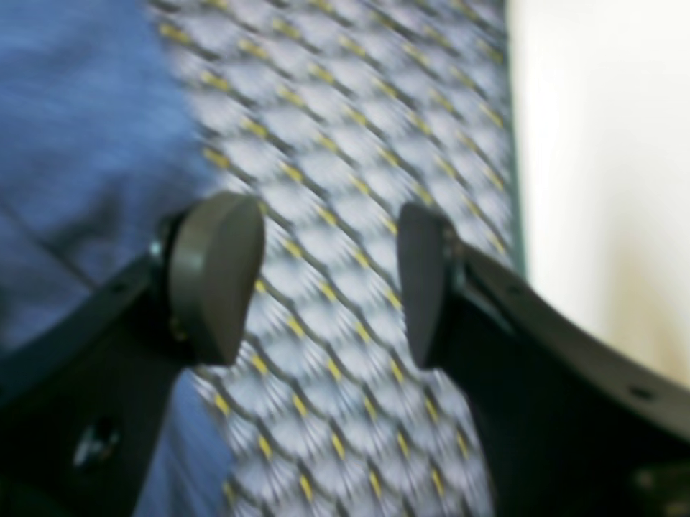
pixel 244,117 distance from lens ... 203mm
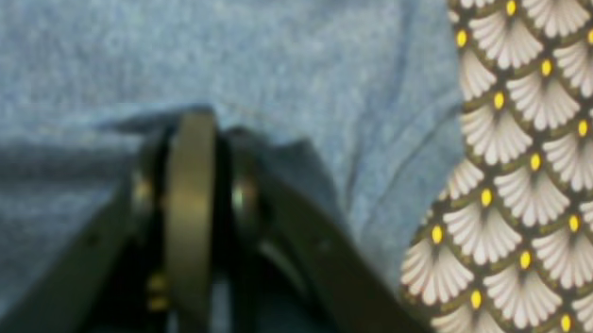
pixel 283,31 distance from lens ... 195mm
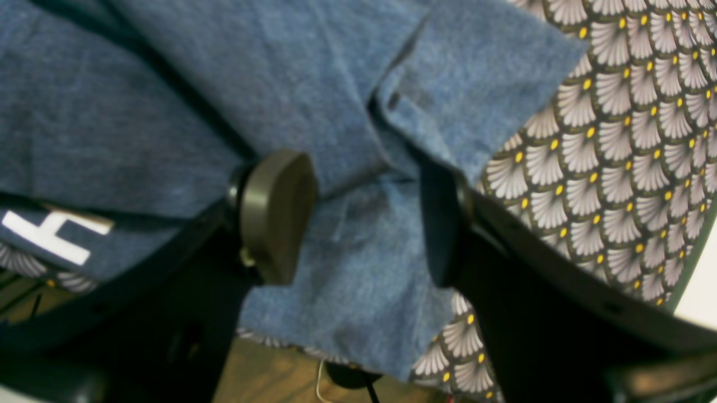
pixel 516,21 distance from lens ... 144mm
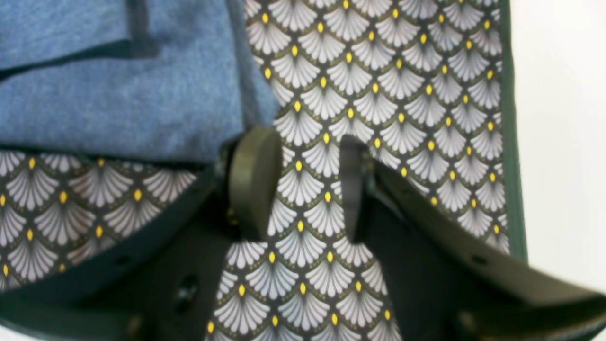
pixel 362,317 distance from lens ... 174mm
